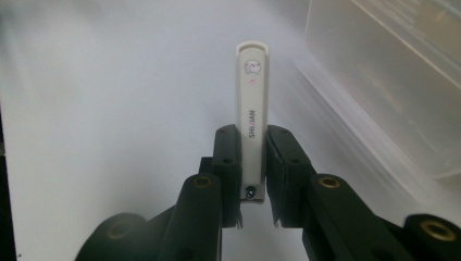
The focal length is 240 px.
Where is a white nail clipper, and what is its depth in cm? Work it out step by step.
Pixel: (251, 70)
Edge pixels: (252, 41), (252, 200)
Apparent size = 200 - 41 = 159 px
Physical size ≈ 5.8 cm
Distance = focal length · physical size / apparent size = 240 · 5.8 / 159 = 8.8 cm
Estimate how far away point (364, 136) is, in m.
0.159
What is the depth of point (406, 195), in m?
0.142
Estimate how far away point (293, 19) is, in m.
0.208
